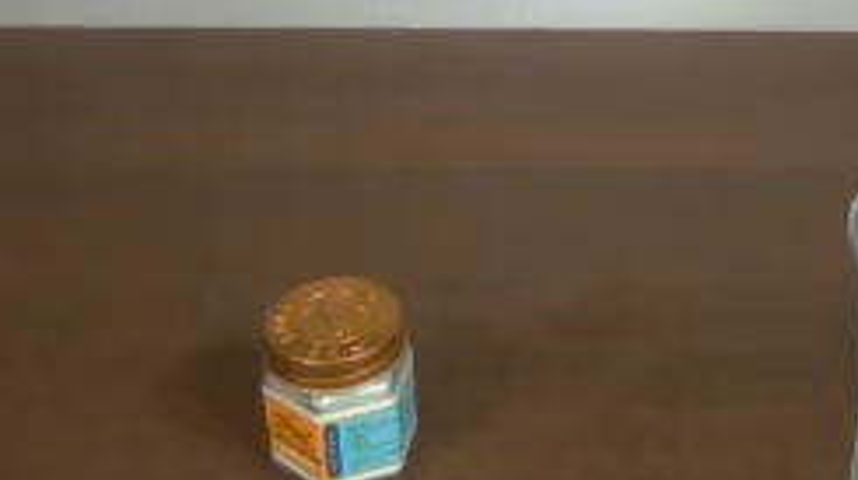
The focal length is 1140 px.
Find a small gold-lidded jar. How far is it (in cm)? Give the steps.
Pixel: (341, 362)
Opposite edges: (264, 383), (411, 383)
Apparent span = 411 - 264 = 147 px
True span ~ 4.2 cm
Depth = focal length * true span / apparent span = 1140 * 4.2 / 147 = 32.6 cm
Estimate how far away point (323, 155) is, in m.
0.512
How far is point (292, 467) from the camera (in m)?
0.337
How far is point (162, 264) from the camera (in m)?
0.436
